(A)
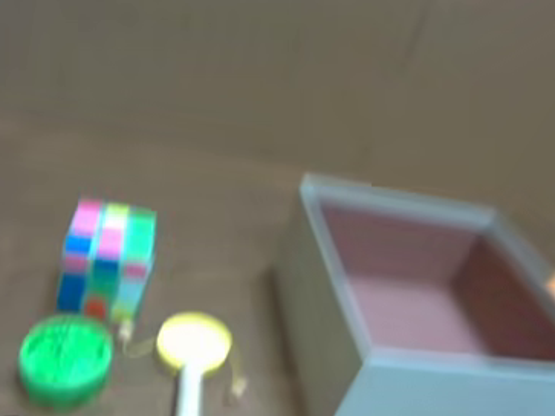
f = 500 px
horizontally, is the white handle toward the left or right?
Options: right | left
left
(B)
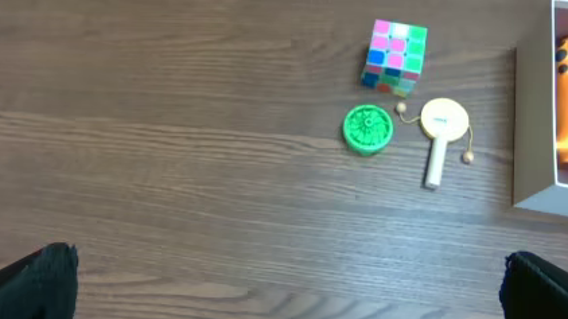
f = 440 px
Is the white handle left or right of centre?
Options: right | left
right
